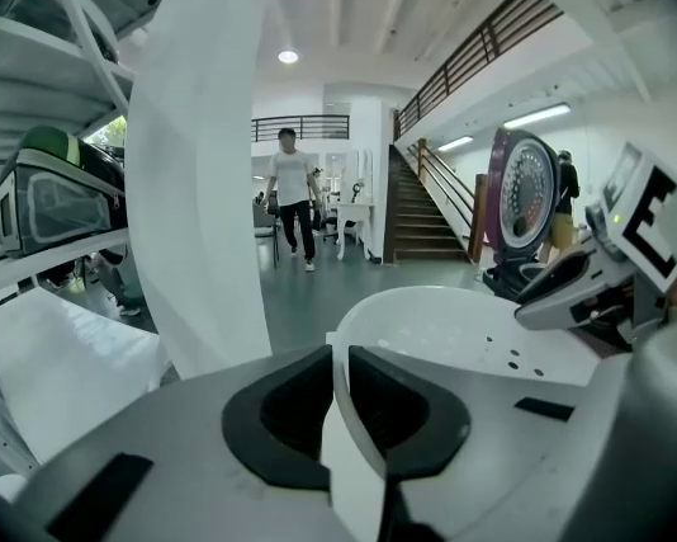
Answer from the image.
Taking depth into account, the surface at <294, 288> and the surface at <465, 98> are 372 cm apart.
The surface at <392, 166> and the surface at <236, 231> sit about 210 cm from each other.
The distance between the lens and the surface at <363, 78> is 385 cm.
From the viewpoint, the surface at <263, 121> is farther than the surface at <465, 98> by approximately 249 cm.
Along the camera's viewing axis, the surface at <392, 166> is 198 cm out.
